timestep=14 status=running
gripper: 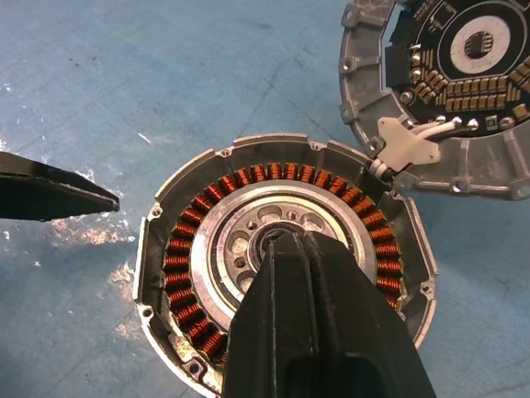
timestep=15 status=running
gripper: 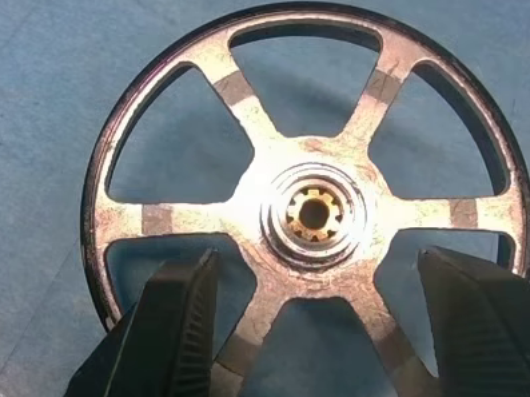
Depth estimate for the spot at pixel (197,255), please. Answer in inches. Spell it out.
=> Four inches
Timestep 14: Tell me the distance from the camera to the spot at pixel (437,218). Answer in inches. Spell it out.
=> Six inches
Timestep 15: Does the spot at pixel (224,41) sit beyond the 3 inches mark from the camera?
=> Yes
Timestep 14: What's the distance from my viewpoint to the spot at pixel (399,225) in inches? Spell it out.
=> Five inches
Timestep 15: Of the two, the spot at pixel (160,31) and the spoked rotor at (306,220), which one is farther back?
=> The spot at pixel (160,31)
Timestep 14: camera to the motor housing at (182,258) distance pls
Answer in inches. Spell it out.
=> Five inches
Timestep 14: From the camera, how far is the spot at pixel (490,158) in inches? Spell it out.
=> Four inches
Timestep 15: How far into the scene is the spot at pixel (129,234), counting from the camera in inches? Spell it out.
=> Four inches
